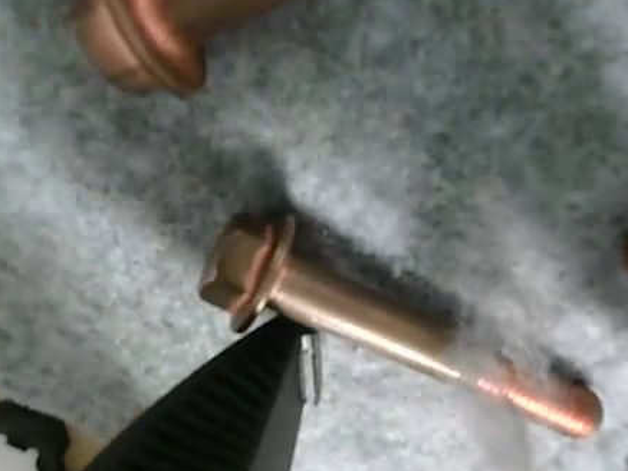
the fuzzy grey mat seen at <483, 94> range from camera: 9.3cm.
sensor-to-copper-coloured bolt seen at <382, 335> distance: 11.3cm.
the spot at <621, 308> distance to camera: 10.8cm.
